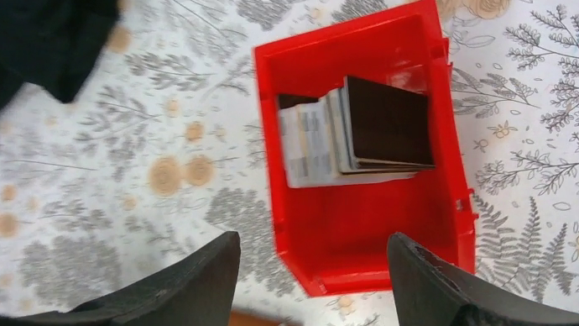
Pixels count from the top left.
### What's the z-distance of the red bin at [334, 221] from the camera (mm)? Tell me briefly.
From where the picture was taken, the red bin at [334, 221] is about 304 mm away.

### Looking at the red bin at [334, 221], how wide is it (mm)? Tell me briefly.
The width of the red bin at [334, 221] is 116 mm.

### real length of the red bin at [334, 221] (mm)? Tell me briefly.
Taking its longest dimension, the red bin at [334, 221] measures about 179 mm.

